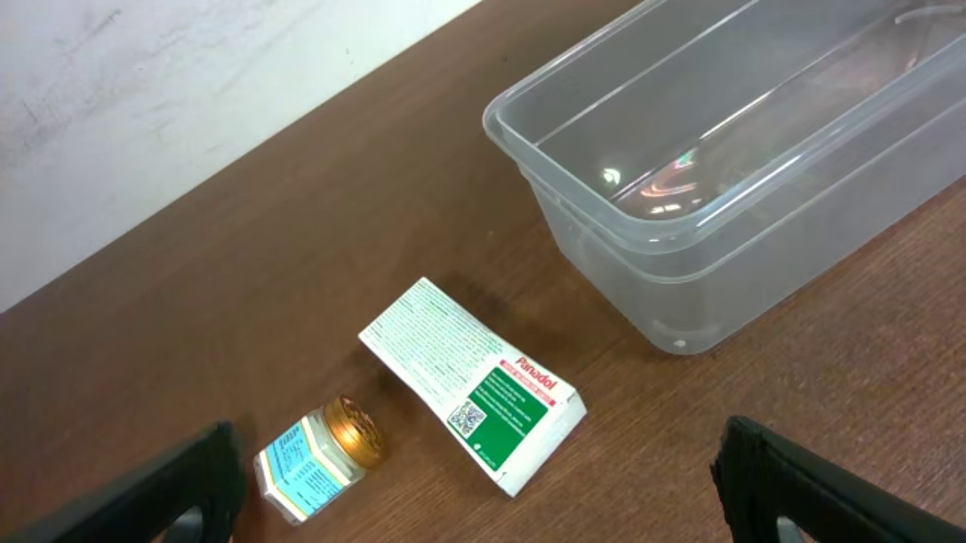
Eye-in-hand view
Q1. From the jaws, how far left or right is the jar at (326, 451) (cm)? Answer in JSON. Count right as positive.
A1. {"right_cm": -7.2}

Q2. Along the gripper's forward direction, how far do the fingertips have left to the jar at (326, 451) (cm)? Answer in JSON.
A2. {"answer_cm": 9.4}

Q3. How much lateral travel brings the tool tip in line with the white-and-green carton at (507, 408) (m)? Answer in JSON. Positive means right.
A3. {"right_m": 0.010}

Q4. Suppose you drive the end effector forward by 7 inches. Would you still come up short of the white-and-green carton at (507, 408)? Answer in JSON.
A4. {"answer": false}

